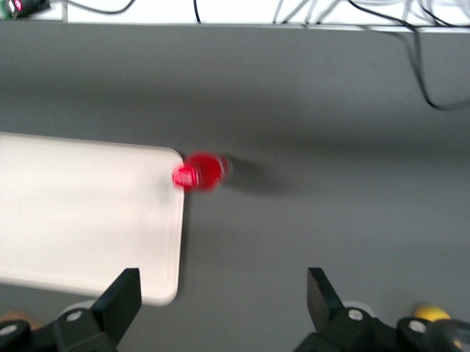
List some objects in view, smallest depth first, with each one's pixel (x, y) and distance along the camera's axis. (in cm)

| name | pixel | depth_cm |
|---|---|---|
| red bottle | [200, 170] | 31.7 |
| yellow object | [432, 313] | 44.9 |
| white tray | [74, 215] | 49.5 |
| brown object | [34, 324] | 51.9 |

